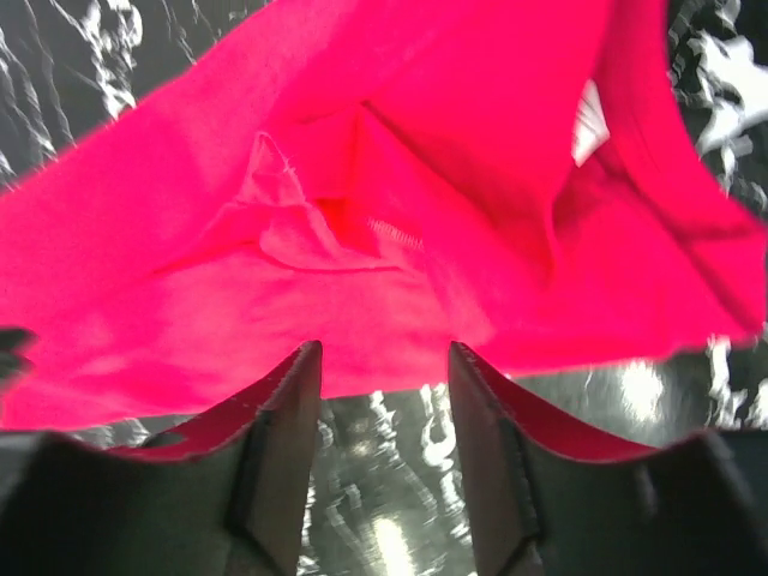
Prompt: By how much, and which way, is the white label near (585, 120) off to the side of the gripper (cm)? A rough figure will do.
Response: right 8

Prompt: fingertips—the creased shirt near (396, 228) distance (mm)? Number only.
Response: 107

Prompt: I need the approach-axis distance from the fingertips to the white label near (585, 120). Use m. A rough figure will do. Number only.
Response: 0.10

